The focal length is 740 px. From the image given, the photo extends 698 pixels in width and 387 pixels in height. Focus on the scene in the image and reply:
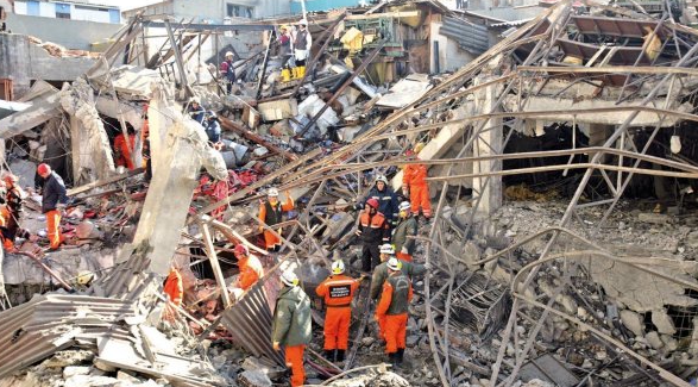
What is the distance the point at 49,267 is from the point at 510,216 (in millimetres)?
7848

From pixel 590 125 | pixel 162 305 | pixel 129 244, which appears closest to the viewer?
pixel 162 305

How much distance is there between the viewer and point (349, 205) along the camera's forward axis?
47.2 ft

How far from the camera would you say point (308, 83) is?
20.2m

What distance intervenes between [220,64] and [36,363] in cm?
1639

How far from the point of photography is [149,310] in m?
8.99

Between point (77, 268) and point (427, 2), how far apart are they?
13803 millimetres

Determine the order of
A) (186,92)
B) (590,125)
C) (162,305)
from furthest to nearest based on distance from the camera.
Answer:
(186,92) → (590,125) → (162,305)

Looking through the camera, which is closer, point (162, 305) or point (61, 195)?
point (162, 305)

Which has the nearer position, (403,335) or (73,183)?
(403,335)

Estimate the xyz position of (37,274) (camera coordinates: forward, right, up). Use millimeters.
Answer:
(11718, -4907, -1274)

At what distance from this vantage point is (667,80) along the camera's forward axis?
11265mm

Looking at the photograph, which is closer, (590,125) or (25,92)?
(590,125)

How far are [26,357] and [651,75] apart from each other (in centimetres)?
998

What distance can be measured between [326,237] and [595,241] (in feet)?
15.0

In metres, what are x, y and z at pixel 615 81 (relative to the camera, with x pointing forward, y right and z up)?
(12.23, 4.38, 1.84)

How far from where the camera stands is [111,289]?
9.23 m

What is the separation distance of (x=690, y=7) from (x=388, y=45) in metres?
8.91

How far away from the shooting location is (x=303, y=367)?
1003 cm

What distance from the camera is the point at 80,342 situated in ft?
24.4

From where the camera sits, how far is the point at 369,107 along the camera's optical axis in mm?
19038

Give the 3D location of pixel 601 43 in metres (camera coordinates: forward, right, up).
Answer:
(13.93, 4.72, 2.80)

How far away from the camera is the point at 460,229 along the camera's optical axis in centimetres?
1338
